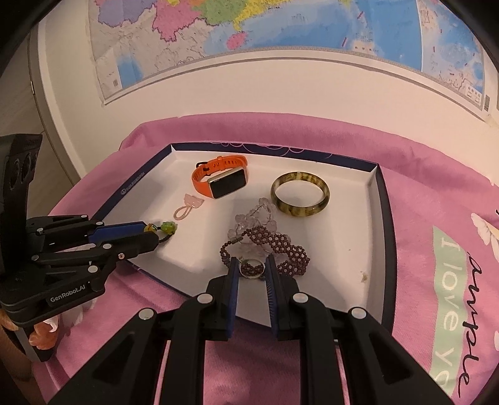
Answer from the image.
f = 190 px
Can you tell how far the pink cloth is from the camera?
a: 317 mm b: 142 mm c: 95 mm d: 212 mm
c
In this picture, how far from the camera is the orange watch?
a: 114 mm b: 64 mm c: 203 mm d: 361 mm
c
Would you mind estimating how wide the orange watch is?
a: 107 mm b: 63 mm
b
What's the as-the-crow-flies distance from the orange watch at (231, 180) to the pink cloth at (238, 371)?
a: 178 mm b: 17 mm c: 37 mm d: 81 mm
a
